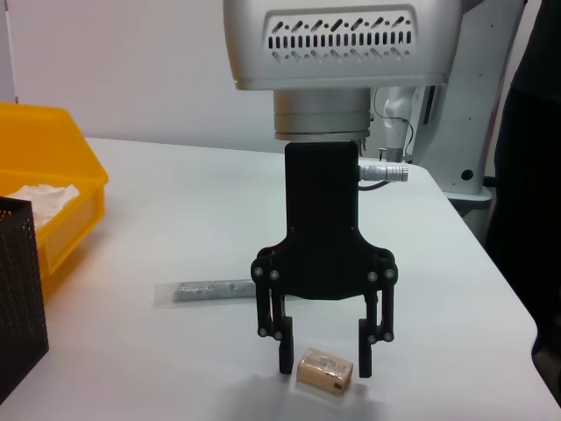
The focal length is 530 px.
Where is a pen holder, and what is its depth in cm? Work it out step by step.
Position in the image: (24, 342)
Edge pixels: (24, 201), (24, 377)
Apparent size = 377 − 201 = 176 px
Actual size ≈ 11.1 cm
Distance = focal length × actual size ÷ apparent size = 530 × 11.1 ÷ 176 = 33.4 cm
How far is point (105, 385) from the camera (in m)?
0.34
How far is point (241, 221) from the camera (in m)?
0.57
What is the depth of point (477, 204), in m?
2.11
